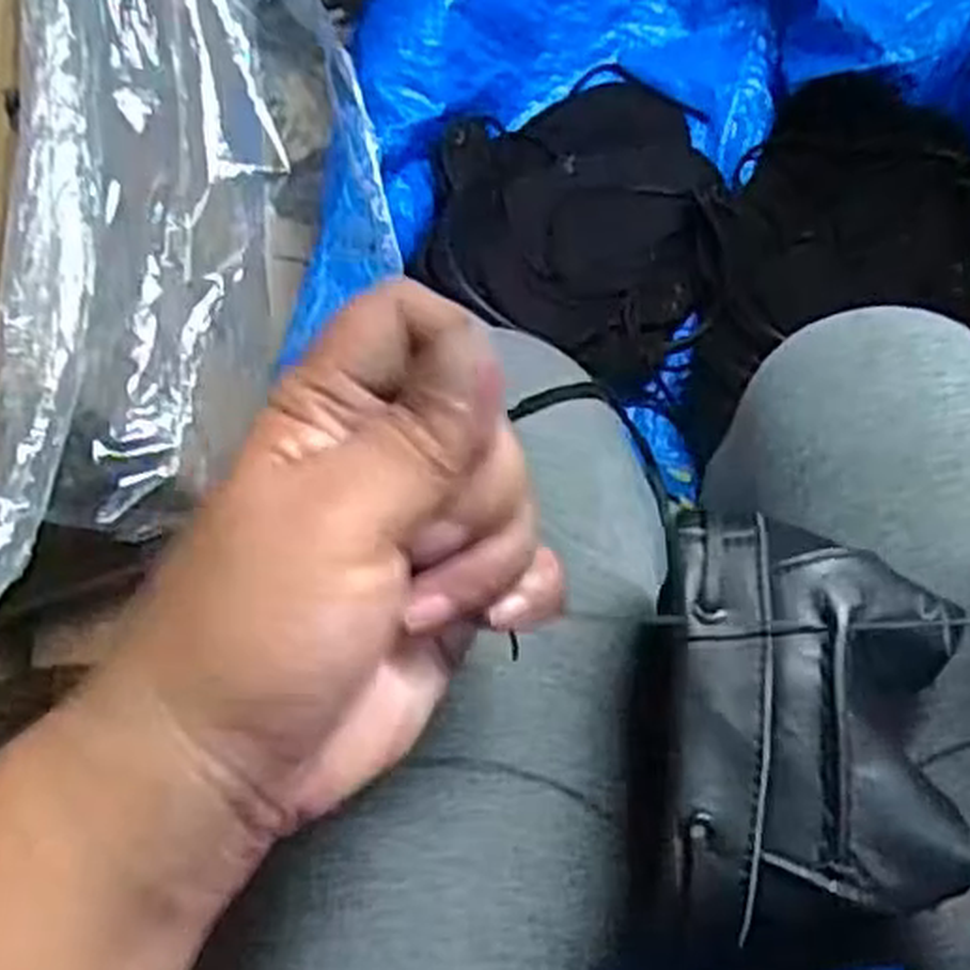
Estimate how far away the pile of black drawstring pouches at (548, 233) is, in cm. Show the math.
Edges: (443, 126), (714, 286)
Physical span: about 23.4 cm
Apparent span = sqrt((714 - 443)^2 + (286 - 126)^2) = 315 px
Focal length: about 1090 px
Depth = focal length * physical span / apparent span = 1090 * 23.4 / 315 = 81.0 cm
